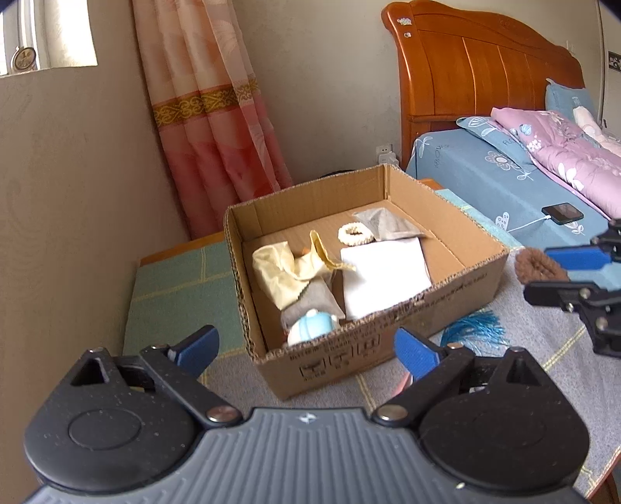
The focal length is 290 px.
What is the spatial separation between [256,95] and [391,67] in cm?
68.3

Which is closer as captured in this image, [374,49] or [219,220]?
[219,220]

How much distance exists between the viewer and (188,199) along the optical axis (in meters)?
0.769

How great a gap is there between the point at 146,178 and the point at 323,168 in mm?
874

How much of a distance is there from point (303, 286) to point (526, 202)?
72.2 cm

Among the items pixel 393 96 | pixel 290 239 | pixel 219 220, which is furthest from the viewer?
pixel 393 96

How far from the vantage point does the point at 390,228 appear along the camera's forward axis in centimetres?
33.1

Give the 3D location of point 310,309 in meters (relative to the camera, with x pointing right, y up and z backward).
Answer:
(0.003, -0.045, -0.266)

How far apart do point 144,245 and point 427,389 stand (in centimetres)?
54.5

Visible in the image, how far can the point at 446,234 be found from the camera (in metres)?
0.328

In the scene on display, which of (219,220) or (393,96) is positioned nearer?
(219,220)

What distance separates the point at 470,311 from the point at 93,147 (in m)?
0.557

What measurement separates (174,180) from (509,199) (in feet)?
3.182

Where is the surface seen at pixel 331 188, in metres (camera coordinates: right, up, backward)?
(0.035, 0.106, -0.413)

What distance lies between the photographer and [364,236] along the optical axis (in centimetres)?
36.1

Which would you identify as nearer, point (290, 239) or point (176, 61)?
point (290, 239)

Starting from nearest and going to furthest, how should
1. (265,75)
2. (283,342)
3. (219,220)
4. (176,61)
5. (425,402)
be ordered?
(425,402) < (283,342) < (176,61) < (219,220) < (265,75)

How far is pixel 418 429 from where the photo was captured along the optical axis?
5.5cm

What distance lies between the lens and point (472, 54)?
2.995 ft

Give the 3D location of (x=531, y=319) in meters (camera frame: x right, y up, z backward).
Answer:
(0.254, -0.067, -0.250)

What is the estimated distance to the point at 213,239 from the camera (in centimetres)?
45.1

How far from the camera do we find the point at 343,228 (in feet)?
1.246

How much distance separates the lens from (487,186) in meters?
0.745
